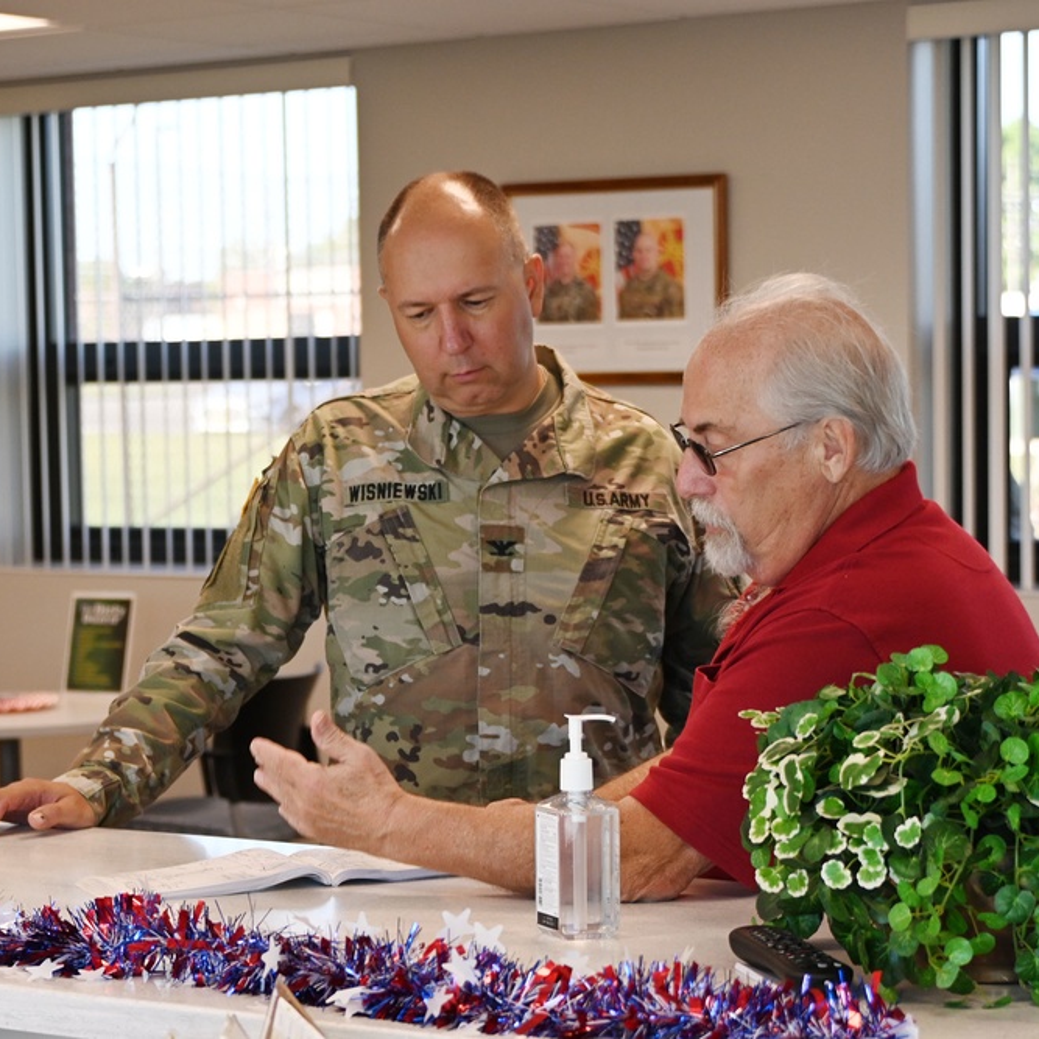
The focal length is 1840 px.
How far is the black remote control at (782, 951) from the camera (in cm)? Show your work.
Edge pixels: (738, 926), (850, 982)
Real size across the line of sight ≈ 11.0 cm
Size in pixels = √((850 − 738)² + (982 − 926)²) = 125 px
Depth = focal length × real size ÷ size in pixels = 1840 × 11.0 ÷ 125 = 161.9 cm
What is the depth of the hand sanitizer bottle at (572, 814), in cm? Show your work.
Edge pixels: (573, 714), (579, 938)
Real size across the line of sight ≈ 22.6 cm
Size in pixels = √((579 − 573)² + (938 − 714)²) = 224 px
Depth = focal length × real size ÷ size in pixels = 1840 × 22.6 ÷ 224 = 185.6 cm
